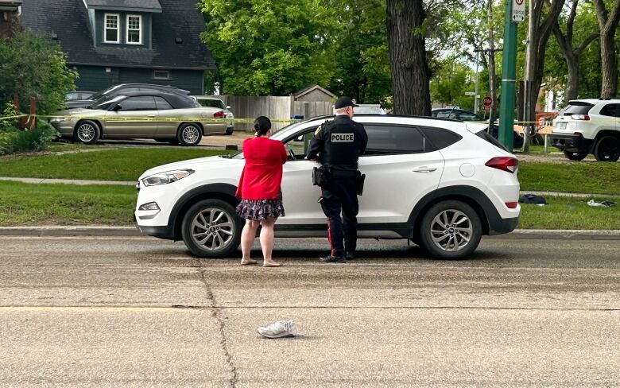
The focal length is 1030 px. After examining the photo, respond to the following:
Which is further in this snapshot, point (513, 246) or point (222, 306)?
point (513, 246)

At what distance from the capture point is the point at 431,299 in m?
9.38

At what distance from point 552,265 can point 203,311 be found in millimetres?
4999

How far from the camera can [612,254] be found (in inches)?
516

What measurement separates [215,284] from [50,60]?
19887 millimetres

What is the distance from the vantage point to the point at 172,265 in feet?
36.8

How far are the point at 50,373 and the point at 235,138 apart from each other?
119ft

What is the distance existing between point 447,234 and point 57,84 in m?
19.4

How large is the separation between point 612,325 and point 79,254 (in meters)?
6.43

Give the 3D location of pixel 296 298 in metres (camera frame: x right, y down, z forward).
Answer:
(-0.12, 0.94, 9.27)

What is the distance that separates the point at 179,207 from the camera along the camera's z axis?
11680 mm

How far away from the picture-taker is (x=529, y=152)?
34438 millimetres

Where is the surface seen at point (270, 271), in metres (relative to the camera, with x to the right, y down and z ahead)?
(-0.42, 0.82, 10.92)

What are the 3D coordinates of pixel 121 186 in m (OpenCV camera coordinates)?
(-3.52, -0.14, 19.20)

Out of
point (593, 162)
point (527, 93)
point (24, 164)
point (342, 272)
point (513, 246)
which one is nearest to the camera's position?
point (342, 272)

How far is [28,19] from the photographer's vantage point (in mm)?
51875

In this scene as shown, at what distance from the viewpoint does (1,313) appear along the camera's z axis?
8.30 m

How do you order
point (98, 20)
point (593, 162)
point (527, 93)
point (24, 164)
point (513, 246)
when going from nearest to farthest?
point (513, 246) < point (24, 164) < point (593, 162) < point (527, 93) < point (98, 20)

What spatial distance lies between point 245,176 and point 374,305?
9.00 ft

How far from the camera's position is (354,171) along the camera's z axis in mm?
11453

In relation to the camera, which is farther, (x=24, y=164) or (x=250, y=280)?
(x=24, y=164)

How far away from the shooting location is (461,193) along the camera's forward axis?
11891mm

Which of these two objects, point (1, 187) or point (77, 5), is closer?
point (1, 187)
